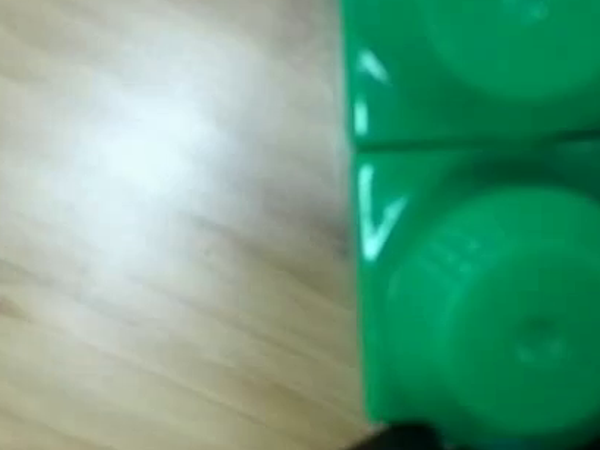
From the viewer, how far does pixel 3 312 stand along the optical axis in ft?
0.640

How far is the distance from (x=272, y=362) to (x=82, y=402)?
0.034m

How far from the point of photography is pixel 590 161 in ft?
0.389

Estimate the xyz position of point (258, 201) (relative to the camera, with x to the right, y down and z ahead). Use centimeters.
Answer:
(-0.7, -0.4, 19.0)

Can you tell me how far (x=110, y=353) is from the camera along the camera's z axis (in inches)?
7.73

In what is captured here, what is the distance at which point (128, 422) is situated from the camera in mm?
199

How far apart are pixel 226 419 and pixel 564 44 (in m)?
0.118

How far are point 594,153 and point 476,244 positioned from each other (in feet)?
0.073

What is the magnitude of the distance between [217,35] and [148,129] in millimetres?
20

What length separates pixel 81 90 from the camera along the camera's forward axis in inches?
7.33

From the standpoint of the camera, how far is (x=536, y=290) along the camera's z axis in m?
0.104

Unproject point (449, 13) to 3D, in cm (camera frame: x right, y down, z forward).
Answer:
(1.4, -2.0, 10.0)

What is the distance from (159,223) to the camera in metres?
0.191

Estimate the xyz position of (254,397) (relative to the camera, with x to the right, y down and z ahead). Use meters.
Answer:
(-0.008, 0.032, 0.198)

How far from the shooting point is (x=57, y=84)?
18.6 cm

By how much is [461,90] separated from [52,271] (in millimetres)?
109

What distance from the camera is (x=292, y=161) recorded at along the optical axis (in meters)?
0.188

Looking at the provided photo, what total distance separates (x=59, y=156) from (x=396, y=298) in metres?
0.094
